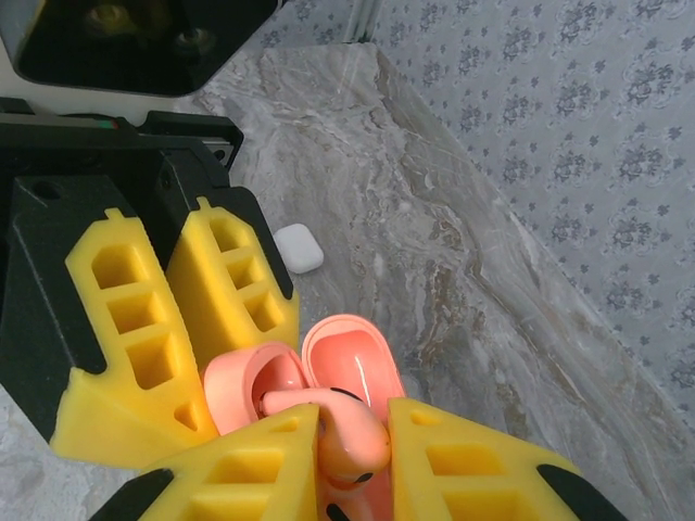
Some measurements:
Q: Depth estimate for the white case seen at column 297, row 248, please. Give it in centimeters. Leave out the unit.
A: 47.4
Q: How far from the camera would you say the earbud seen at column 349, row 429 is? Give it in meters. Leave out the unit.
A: 0.084
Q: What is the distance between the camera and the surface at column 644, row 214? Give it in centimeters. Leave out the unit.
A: 50.4
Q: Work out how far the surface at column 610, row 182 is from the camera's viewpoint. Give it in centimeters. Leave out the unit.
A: 52.7
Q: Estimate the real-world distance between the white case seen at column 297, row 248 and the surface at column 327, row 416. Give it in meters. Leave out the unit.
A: 0.394
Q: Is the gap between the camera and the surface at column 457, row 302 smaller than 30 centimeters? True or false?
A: False
